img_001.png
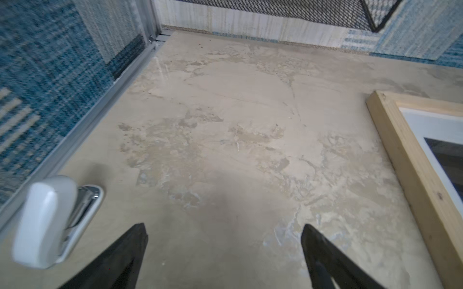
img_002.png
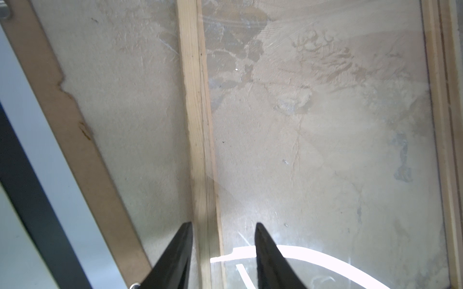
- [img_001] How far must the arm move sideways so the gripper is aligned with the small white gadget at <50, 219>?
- left by 0.124m
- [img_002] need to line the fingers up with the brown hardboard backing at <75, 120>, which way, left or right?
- left
